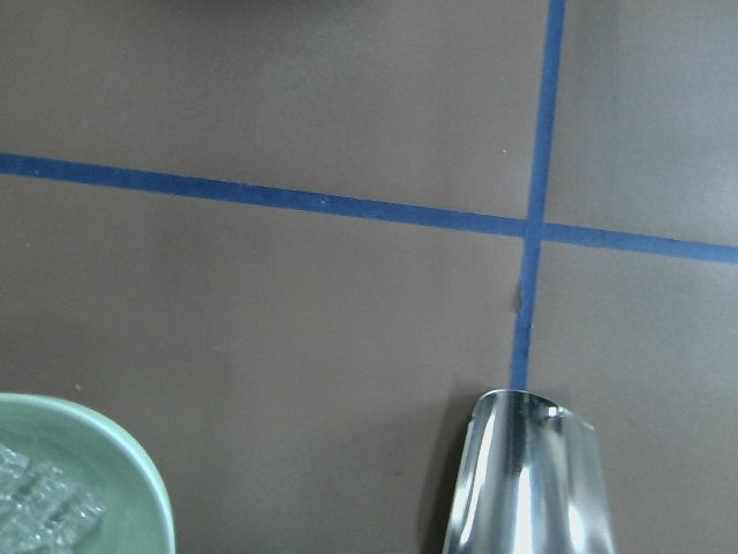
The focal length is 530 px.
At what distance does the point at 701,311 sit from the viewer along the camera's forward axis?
31.8 centimetres

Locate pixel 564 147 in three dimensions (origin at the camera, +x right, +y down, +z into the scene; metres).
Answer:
(0.111, -0.073, 0.305)

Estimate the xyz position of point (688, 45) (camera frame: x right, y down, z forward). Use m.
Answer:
(0.191, -0.138, 0.318)

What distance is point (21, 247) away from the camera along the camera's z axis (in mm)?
259

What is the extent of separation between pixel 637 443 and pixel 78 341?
0.31m

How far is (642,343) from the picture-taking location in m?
0.31

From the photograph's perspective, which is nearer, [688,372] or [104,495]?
[104,495]

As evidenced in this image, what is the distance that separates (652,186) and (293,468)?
0.848 ft

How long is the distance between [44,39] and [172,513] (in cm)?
24.4

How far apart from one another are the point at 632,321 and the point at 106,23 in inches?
12.84

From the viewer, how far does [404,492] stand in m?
0.29

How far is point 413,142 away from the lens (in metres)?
0.29

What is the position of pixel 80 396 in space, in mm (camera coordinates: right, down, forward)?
(-143, 60, 263)

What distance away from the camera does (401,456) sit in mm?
287

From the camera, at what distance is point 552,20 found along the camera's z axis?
11.98 inches

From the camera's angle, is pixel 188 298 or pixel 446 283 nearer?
pixel 188 298

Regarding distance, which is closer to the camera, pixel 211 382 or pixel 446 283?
pixel 211 382

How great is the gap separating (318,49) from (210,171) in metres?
0.09

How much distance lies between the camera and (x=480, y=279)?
0.30 meters

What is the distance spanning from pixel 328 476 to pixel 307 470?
1.1 cm

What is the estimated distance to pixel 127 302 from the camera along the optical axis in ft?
0.87
